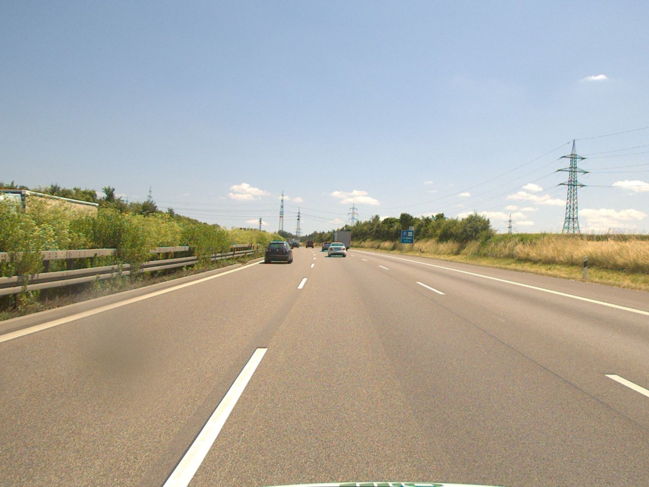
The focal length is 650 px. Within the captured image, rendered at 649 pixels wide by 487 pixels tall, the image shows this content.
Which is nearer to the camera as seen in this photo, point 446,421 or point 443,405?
point 446,421

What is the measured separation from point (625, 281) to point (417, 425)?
22232mm

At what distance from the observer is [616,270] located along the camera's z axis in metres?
31.6

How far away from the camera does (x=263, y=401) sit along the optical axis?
20.5 feet

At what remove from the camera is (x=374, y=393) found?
663cm

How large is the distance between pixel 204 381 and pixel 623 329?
809cm

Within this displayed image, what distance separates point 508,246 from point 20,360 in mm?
48835

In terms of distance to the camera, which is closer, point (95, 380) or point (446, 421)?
point (446, 421)

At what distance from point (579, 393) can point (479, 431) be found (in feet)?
6.25

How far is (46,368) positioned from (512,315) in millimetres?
9255

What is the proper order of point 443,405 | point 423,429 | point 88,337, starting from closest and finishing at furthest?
1. point 423,429
2. point 443,405
3. point 88,337

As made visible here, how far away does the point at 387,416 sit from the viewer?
225 inches

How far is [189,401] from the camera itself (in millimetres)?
6313

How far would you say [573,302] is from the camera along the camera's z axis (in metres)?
17.0

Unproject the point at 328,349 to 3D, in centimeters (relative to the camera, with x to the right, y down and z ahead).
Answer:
(6, 143, 929)

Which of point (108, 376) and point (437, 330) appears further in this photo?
point (437, 330)

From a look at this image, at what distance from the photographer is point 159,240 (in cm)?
2342

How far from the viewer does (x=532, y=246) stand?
47.7m

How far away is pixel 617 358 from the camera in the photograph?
8.66 m

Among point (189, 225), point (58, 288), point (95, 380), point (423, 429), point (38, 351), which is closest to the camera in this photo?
point (423, 429)

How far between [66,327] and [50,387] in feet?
16.1

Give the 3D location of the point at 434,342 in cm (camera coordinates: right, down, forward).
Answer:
(168, 144, 993)

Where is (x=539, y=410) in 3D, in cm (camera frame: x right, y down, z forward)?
(197, 146, 593)
